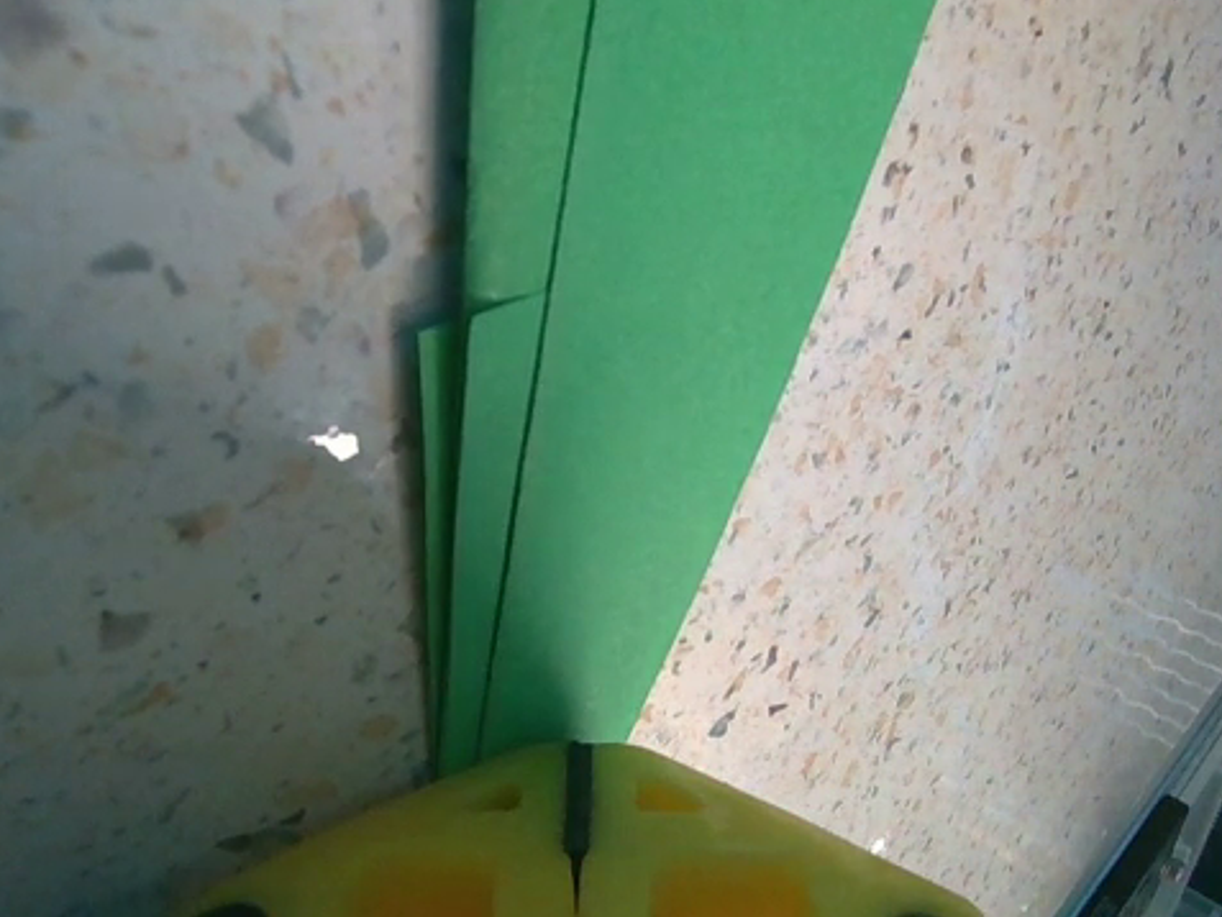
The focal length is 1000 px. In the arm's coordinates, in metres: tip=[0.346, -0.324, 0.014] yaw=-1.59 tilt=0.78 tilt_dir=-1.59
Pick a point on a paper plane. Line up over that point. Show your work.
Paper plane: at (692, 206)
Going straight down, the gripper lands at: (554, 782)
Error right in the image ~ 0.011 m
Error up in the image ~ 0.053 m
Image right, in the arm's axes = (cos(yaw), sin(yaw)) = (cos(-1.59), sin(-1.59)) = (-0.019, -1.000)
Image up, in the arm's axes = (-sin(yaw), cos(yaw)) = (1.000, -0.019)
Move = error right * image right + error up * image up = 0.011 * (-0.019, -1.000) + 0.053 * (1.000, -0.019) = (0.053, -0.012) m
New position = tip + move = (0.346, -0.324) + (0.053, -0.012) = (0.399, -0.336) m
Distance to move = sqrt(0.053**2 + (-0.012)**2) = 0.054 m
Already lined up (within 0.02 m)? 0.054 >= 0.02, so no
